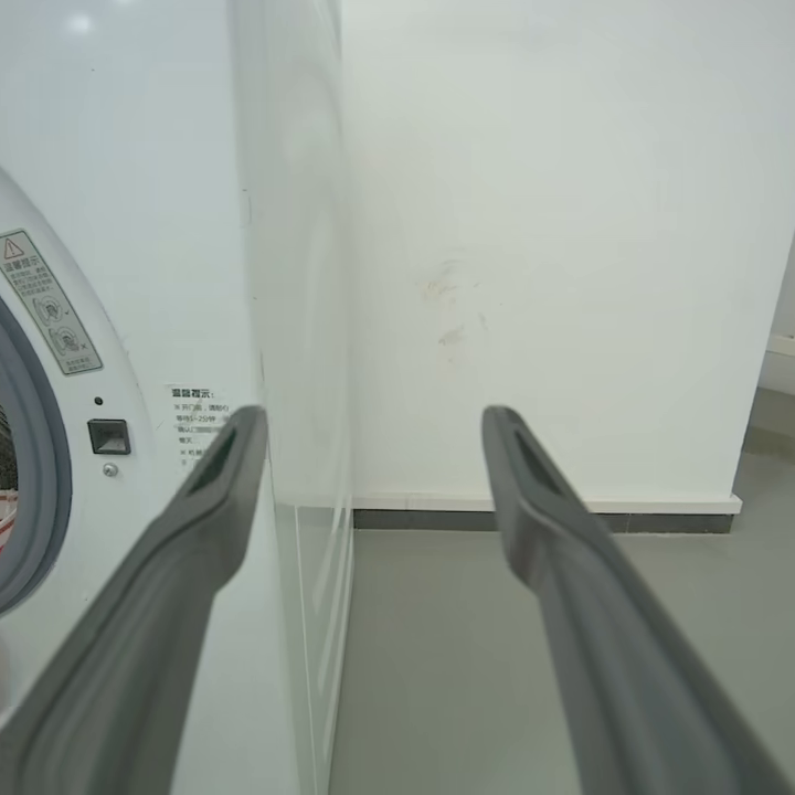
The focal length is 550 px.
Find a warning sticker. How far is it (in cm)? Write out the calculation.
Location: (13, 252)
Opposite edges: (3, 235), (87, 370)
Size in the image = sqrt((87 - 3)**2 + (370 - 235)**2) = 159 px
Physical size ~ 8.1 cm
Distance = focal length * physical size / size in the image = 550 * 8.1 / 159 = 28.0 cm
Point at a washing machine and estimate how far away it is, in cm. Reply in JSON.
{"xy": [3, 194], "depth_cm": 27.2}
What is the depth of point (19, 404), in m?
0.315
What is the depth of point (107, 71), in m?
0.235
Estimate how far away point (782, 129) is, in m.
0.765
